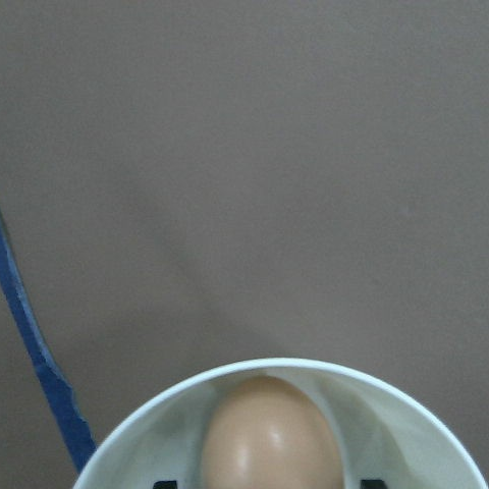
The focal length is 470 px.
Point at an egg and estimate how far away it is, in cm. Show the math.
Position in the image: (270, 438)
Edges: (206, 432), (332, 432)
Apparent size = 332 − 206 = 126 px
Actual size ≈ 4.2 cm
Depth = focal length × actual size ÷ apparent size = 470 × 4.2 ÷ 126 = 15.7 cm
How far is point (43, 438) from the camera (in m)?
0.171
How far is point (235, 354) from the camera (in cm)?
17.3
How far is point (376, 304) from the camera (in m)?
0.174
